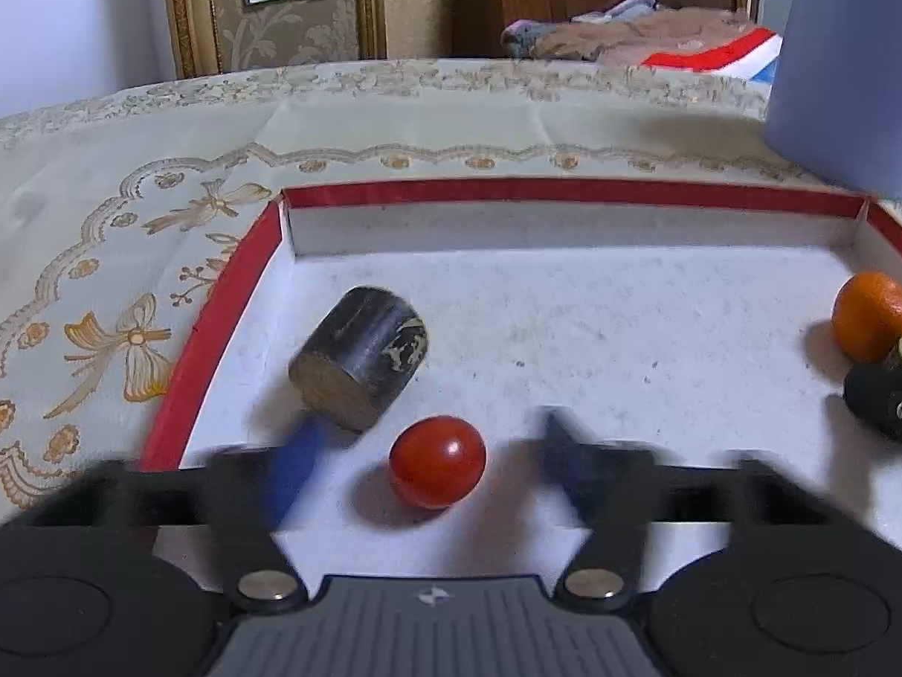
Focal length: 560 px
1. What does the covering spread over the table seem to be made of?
It seems to be made of embroidered or printed fabric.
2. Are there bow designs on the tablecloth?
Yes, there are golden bow designs on the tablecloth.
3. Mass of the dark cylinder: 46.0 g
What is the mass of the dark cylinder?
46.0 g
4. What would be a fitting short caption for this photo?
Gripper reaching over a tabletop tray
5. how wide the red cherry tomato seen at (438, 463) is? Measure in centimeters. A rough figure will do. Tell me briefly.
Probably around 3 cm.
